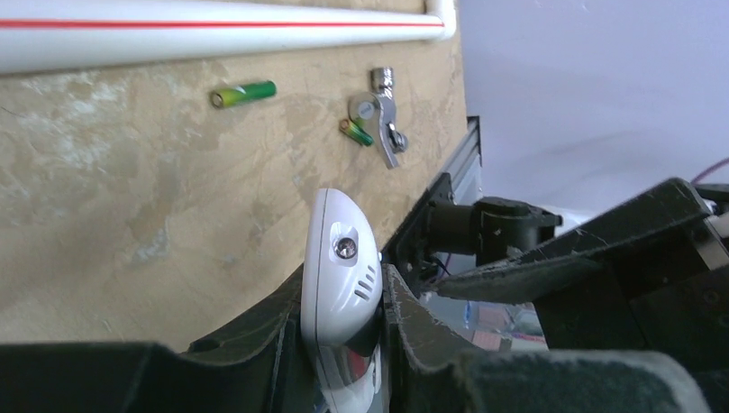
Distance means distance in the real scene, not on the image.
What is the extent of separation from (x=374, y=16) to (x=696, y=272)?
0.864ft

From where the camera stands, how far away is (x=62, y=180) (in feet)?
0.49

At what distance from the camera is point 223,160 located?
0.22m

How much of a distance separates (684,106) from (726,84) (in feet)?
0.17

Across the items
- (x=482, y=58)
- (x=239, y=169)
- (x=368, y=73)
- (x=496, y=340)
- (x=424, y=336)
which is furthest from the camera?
(x=496, y=340)

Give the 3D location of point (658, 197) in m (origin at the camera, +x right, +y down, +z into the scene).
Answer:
(0.134, -0.004, 0.172)

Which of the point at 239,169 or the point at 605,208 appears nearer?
the point at 239,169

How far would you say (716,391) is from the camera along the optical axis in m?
0.14

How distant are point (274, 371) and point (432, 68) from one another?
482 millimetres

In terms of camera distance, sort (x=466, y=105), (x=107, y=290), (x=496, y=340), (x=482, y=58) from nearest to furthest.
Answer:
(x=107, y=290) < (x=482, y=58) < (x=466, y=105) < (x=496, y=340)

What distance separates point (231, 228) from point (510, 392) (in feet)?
0.70

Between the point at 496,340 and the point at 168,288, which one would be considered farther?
the point at 496,340

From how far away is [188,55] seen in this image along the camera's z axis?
0.18 metres

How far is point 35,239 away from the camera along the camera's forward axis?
144mm

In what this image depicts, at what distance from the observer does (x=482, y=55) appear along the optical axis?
645 mm

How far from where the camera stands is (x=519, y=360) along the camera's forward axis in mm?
32

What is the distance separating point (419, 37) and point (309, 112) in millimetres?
186

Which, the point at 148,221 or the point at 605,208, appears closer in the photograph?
the point at 148,221

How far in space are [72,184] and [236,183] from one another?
0.275ft

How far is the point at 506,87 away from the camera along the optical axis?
0.65 m

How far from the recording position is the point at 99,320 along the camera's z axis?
165mm

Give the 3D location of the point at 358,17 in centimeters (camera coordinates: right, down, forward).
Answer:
(-0.5, -13.9, 28.3)

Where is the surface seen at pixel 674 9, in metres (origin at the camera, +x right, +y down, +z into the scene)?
(0.417, -0.265, 0.507)
